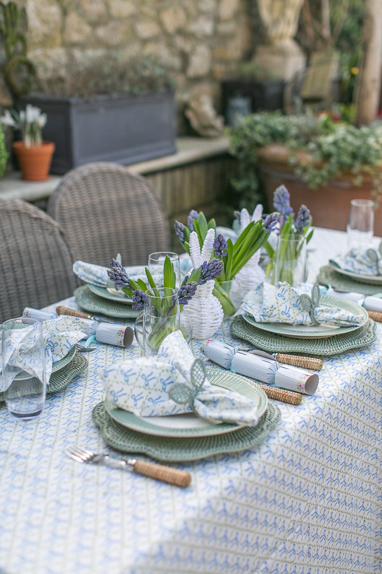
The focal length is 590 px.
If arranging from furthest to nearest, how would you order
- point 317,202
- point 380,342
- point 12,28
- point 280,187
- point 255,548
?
1. point 317,202
2. point 12,28
3. point 280,187
4. point 380,342
5. point 255,548

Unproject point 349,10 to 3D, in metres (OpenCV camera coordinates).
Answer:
(1.30, -2.26, 4.86)

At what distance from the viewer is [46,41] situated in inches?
105

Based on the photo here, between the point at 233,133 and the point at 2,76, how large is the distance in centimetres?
126

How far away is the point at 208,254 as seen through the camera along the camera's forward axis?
119cm

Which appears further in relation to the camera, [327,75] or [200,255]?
[327,75]

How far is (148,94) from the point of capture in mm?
2877

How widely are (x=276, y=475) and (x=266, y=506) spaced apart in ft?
0.15

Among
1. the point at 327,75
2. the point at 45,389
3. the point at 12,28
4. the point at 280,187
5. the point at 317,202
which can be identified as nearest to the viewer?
the point at 45,389

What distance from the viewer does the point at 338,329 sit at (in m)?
1.17

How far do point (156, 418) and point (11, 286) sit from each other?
0.80 m

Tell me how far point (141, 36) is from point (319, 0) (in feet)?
6.34

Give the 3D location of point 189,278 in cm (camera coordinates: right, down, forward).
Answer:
(0, -2, 112)

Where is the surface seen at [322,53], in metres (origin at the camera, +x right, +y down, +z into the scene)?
(0.92, -1.64, 4.17)

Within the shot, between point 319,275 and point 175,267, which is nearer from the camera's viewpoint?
point 175,267

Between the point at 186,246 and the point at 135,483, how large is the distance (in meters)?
0.64

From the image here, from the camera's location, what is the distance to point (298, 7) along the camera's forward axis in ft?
13.2

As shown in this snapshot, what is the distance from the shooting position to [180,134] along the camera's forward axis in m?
3.74

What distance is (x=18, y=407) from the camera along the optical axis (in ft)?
2.99

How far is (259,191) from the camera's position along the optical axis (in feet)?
11.3

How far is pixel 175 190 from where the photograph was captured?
3203mm

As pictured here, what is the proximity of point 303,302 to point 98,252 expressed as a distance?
87 centimetres
